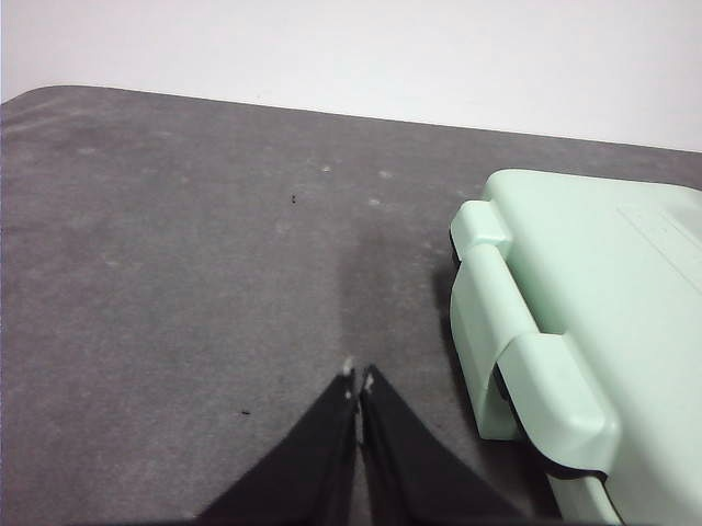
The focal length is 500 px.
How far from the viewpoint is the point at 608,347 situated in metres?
0.19

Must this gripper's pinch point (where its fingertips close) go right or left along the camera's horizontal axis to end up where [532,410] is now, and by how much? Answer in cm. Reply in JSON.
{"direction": "right", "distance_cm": 6.3}

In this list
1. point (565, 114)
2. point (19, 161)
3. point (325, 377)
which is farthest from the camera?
point (565, 114)

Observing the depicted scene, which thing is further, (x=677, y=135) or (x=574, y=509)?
(x=677, y=135)

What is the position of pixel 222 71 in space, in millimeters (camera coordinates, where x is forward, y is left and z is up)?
(645, 177, 247)

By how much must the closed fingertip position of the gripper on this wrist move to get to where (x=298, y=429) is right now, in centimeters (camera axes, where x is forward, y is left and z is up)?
(-3.4, 1.2, 0.0)

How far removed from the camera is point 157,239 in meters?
0.37

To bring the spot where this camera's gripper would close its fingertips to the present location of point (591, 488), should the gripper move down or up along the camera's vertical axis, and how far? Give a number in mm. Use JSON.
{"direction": "down", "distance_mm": 51}

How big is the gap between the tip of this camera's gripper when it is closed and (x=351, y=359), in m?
0.17

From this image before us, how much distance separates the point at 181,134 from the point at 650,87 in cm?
61.2

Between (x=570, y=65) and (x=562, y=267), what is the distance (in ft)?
1.73

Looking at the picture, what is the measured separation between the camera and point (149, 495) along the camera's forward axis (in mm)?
210

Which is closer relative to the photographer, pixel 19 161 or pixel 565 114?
pixel 19 161

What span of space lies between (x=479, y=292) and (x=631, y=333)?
0.07 metres

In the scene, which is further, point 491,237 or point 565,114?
point 565,114

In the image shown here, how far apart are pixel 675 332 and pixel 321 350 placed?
177 mm

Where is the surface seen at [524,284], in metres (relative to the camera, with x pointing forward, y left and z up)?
(0.250, -0.083, -0.011)

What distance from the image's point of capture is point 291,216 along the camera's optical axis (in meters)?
0.42

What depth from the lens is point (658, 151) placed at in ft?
2.33

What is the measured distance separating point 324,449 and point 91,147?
50.7cm

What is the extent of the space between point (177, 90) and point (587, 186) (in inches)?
21.21

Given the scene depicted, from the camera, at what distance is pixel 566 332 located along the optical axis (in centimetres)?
20.8

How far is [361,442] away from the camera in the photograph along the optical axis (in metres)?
0.25

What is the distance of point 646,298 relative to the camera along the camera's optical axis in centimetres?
22.1

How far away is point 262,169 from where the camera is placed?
50.0 cm

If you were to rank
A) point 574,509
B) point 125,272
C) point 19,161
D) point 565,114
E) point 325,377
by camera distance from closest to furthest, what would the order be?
1. point 574,509
2. point 325,377
3. point 125,272
4. point 19,161
5. point 565,114

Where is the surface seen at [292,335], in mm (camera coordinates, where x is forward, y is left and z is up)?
(302, 41, -44)
